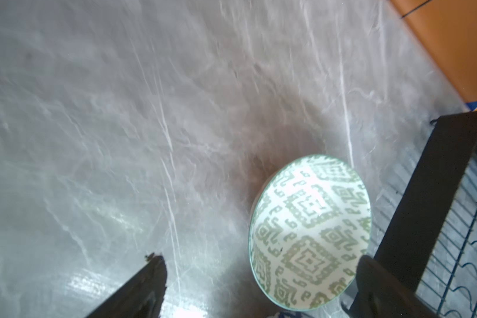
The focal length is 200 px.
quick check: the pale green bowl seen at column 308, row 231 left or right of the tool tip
right
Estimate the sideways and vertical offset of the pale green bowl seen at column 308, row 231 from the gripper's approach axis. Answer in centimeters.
5.0 centimetres right, 7.6 centimetres down
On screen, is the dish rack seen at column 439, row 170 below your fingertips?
no
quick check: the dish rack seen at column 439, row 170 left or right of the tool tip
right
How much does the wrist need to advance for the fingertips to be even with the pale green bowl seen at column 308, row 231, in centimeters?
9.2 centimetres
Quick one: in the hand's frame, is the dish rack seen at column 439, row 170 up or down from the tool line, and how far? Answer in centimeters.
3.5 centimetres down
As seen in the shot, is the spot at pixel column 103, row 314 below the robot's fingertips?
yes
